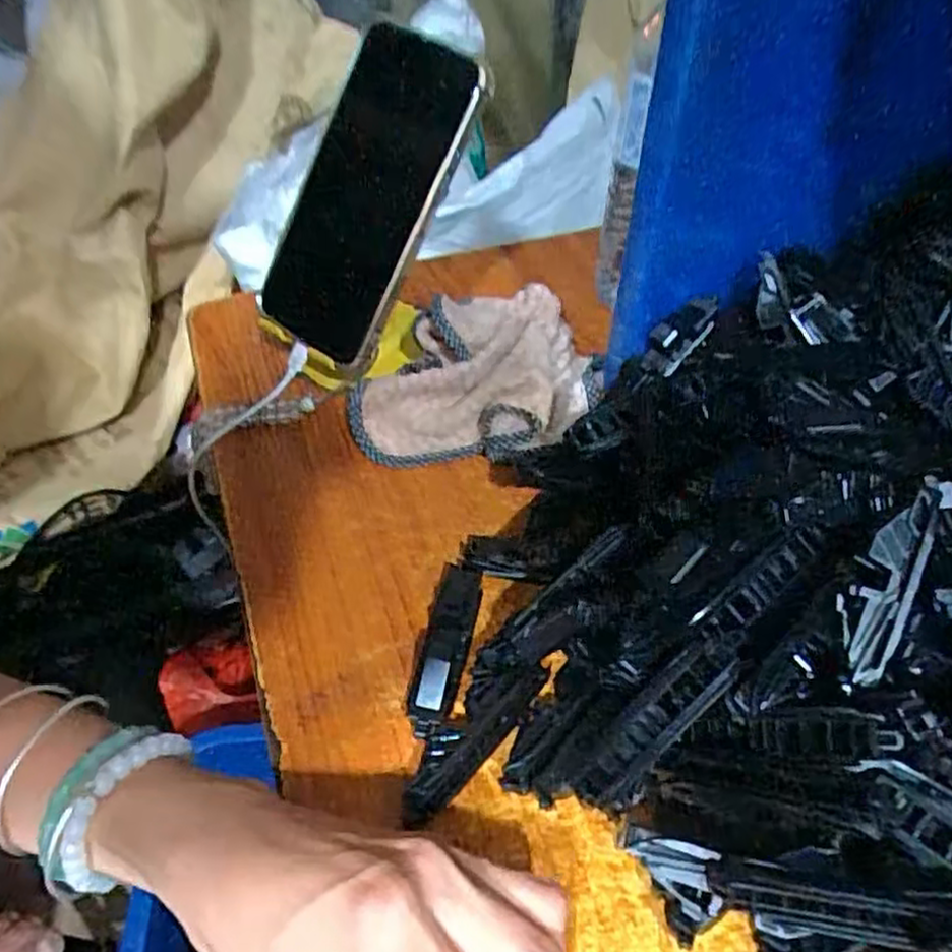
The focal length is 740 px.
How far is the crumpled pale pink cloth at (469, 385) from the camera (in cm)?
41.9
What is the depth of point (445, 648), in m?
0.324
